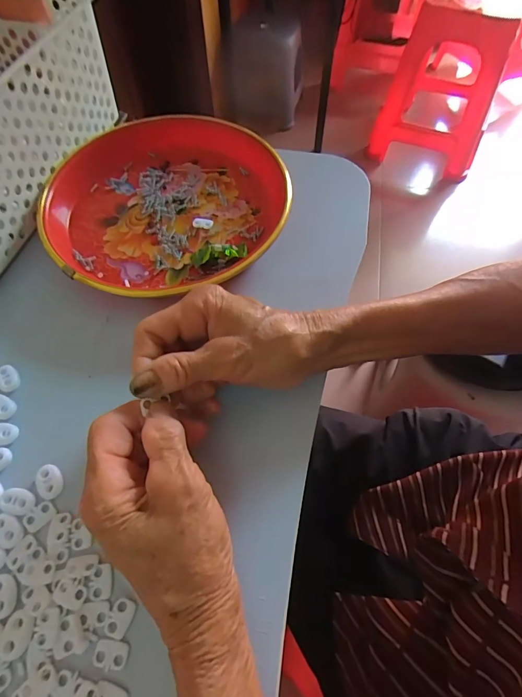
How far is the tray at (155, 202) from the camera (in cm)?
34.4
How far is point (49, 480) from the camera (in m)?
0.242
